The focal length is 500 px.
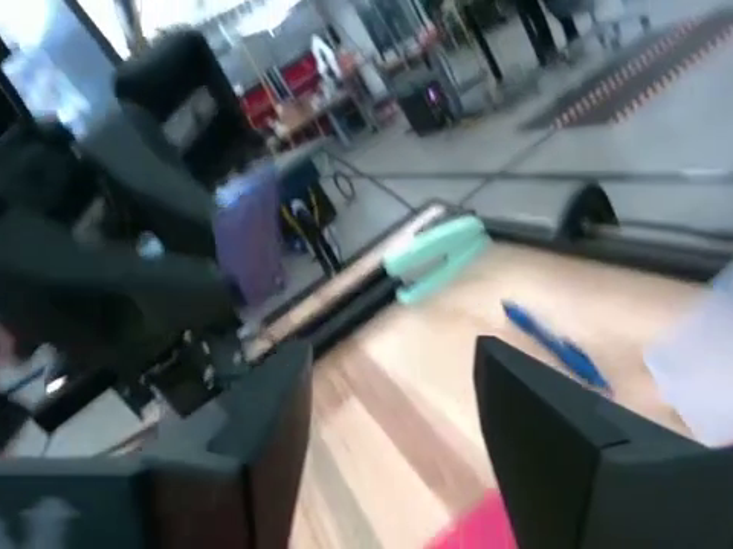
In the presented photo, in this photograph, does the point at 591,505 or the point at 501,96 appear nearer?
the point at 591,505

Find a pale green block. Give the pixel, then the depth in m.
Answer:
(437, 250), 0.532 m

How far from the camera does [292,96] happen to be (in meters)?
4.562

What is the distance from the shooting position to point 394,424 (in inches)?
14.95

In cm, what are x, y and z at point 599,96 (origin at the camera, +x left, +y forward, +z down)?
(-149.6, 325.1, -114.5)

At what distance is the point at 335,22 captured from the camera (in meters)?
4.538

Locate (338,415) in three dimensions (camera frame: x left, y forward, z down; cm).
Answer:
(2.5, 42.8, 12.3)

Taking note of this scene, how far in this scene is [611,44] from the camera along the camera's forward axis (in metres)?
4.006

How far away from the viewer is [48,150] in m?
0.176

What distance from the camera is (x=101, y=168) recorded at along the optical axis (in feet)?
0.554

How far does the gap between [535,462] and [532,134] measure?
353.7 cm

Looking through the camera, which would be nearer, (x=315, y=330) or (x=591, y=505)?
(x=591, y=505)

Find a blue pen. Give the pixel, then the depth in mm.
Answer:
(559, 343), 346 mm

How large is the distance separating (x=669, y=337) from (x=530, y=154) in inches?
121.37

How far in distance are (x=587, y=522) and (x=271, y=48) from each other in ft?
16.092

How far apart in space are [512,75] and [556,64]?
14.79 inches

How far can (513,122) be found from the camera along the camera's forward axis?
3.782m

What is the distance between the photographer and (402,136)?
5.266 meters
